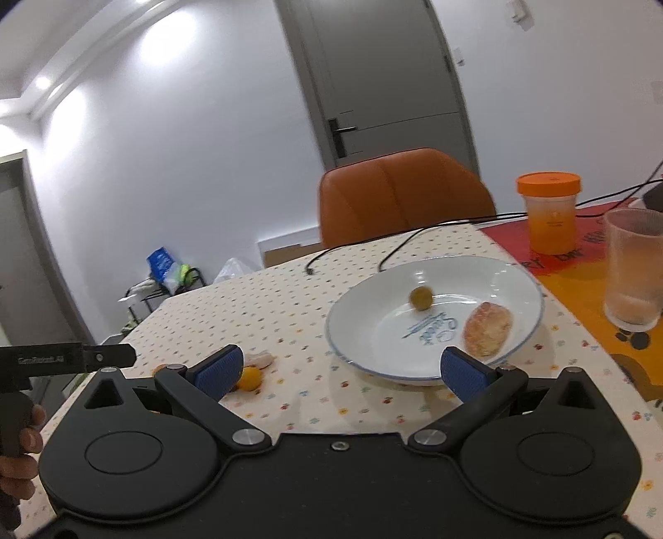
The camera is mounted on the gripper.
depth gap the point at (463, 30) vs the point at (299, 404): 84 centimetres
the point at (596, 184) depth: 68 centimetres
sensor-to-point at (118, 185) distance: 176 centimetres
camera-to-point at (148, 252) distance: 194 centimetres
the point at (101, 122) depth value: 157 centimetres
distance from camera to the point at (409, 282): 36 centimetres
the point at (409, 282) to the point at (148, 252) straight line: 217 centimetres
